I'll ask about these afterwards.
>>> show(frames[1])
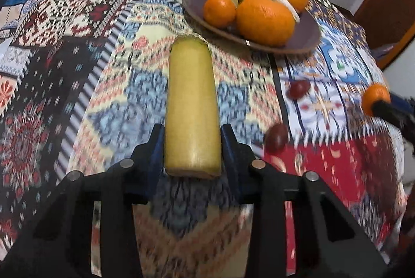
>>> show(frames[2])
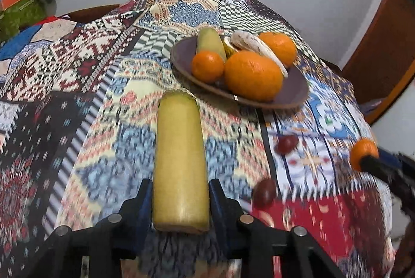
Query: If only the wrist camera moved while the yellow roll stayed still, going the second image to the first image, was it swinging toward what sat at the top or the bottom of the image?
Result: the bottom
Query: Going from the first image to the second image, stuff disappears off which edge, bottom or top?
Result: bottom
